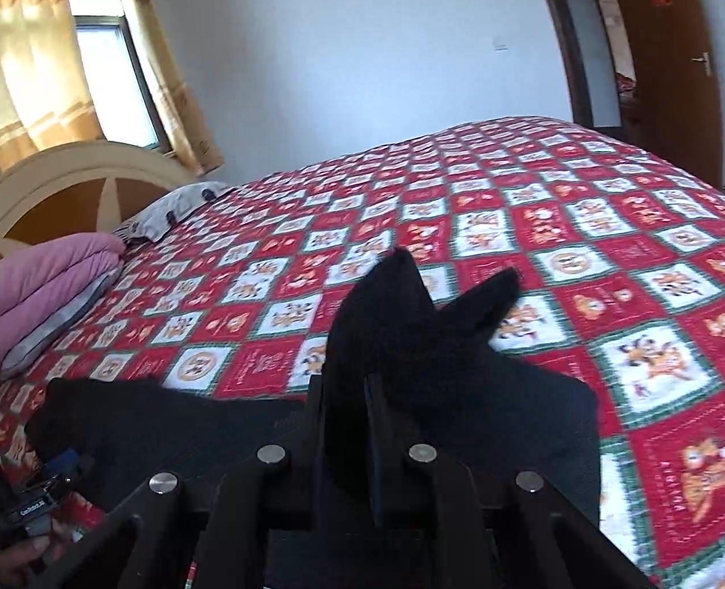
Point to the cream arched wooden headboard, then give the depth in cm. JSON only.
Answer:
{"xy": [51, 185], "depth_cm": 88.1}

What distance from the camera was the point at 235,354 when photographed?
397 mm

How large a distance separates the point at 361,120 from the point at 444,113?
0.558 meters

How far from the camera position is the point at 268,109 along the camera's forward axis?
2138 mm

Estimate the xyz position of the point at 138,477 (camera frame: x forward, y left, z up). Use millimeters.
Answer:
(247, 206, -173)

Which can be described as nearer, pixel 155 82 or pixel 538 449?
pixel 538 449

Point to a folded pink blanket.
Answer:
(34, 300)

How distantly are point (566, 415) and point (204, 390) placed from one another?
345 mm

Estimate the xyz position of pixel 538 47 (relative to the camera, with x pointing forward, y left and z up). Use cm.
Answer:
(169.5, -120.3, 162.4)

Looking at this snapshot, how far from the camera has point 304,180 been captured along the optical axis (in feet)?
3.978

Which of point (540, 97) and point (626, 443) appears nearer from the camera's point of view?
point (626, 443)

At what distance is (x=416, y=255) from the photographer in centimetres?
48.3

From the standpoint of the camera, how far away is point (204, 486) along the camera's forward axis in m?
0.064

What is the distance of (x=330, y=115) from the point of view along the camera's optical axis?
2.145 meters

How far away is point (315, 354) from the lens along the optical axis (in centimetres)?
36.1

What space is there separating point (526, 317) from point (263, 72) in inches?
95.36

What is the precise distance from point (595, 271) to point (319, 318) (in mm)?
328

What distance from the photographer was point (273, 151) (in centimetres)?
231.4

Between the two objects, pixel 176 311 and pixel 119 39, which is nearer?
pixel 176 311
